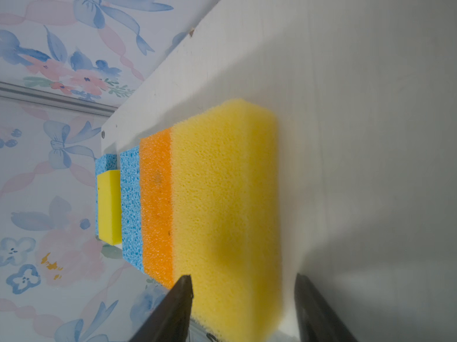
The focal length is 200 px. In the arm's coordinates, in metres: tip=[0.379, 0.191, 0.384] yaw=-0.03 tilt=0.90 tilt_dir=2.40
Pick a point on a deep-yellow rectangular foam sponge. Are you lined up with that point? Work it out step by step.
Deep-yellow rectangular foam sponge: at (226, 193)
Where the gripper would land if it went straight down: (240, 286)
Offset right in the picture: about -0.006 m
Offset up in the picture: about 0.041 m
Picture right, in the arm's axes = (cos(yaw), sin(yaw)) = (cos(-0.03), sin(-0.03)) = (1.000, -0.030)
Picture up, in the arm's axes = (-sin(yaw), cos(yaw)) = (0.030, 1.000)
Move = offset right * picture right + offset up * picture up = -0.006 * (1.000, -0.030) + 0.041 * (0.030, 1.000) = (-0.005, 0.041) m
Goal = tip + move = (0.379, 0.191) + (-0.005, 0.041) = (0.374, 0.232) m
Length of the move = sqrt((-0.005)^2 + 0.041^2) = 0.041 m
Lined up (within 0.02 m)? 0.041 >= 0.02, so no
